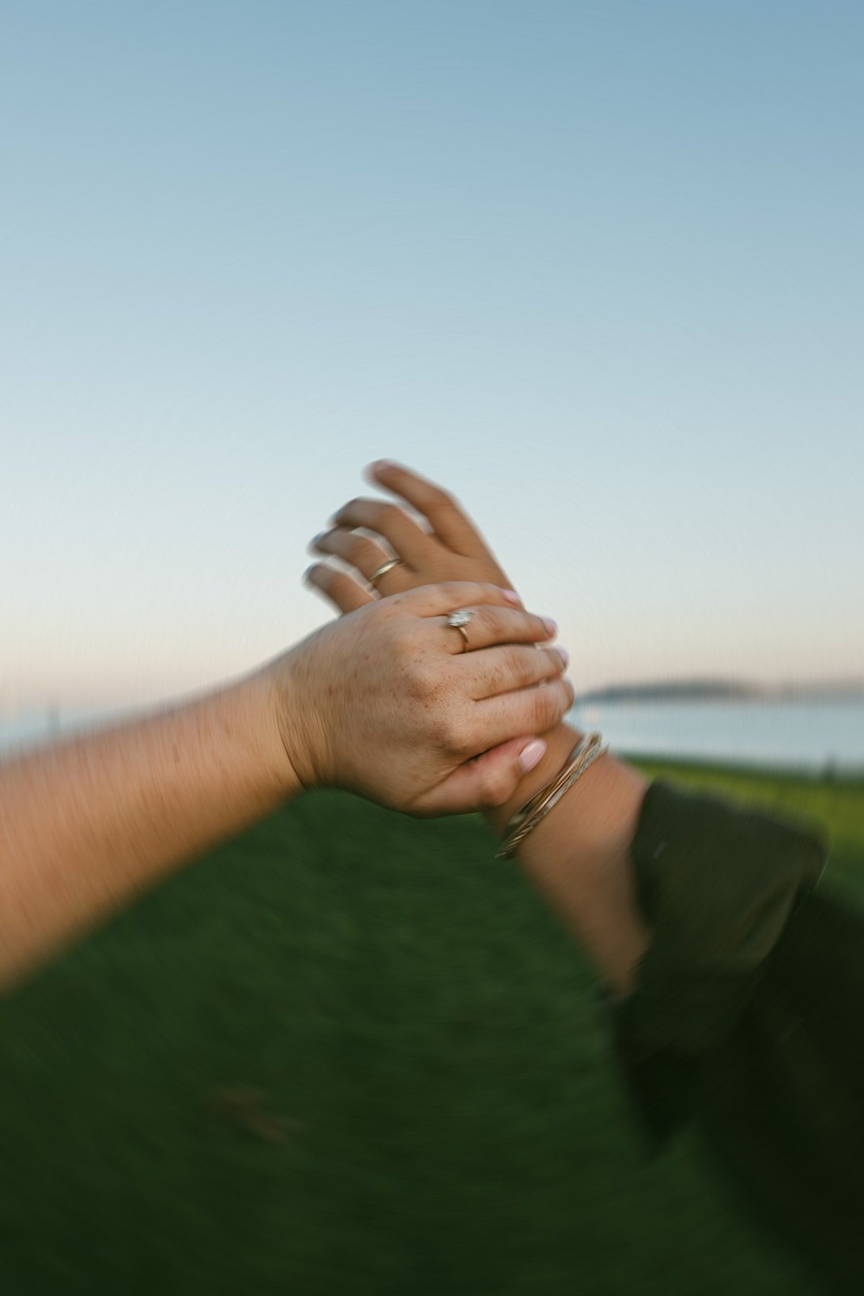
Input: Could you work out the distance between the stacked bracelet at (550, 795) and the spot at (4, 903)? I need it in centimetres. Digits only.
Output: 22.5
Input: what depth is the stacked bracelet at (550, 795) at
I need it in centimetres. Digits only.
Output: 52.7
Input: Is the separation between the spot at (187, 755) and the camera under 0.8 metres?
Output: yep
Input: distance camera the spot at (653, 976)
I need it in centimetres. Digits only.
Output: 46.8
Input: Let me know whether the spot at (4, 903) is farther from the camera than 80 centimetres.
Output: nope
